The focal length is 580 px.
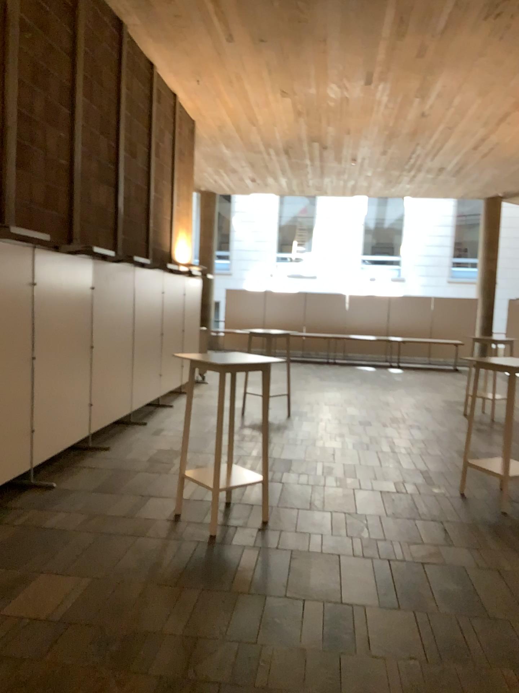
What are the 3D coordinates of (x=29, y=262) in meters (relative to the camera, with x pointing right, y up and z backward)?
(-1.81, 0.60, -4.60)

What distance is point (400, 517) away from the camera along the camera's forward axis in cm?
440

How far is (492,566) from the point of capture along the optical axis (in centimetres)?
370

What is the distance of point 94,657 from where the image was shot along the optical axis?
8.30 feet

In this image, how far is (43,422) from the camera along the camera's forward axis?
4871 millimetres

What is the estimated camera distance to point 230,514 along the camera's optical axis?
422cm

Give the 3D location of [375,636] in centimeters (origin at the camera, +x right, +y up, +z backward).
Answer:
(57, -143, -280)

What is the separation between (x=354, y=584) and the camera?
10.9 ft

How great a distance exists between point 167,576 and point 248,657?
847 mm

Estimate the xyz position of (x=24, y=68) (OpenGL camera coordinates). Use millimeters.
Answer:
(-1880, 2175, -4668)

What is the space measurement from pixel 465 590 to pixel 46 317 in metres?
3.69

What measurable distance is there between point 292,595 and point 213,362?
5.18ft

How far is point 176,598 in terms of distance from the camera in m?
3.05

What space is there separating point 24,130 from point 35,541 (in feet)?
10.4

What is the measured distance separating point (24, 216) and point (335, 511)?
3419mm

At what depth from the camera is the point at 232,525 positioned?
4.06 m

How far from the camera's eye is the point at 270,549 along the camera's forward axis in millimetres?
3727
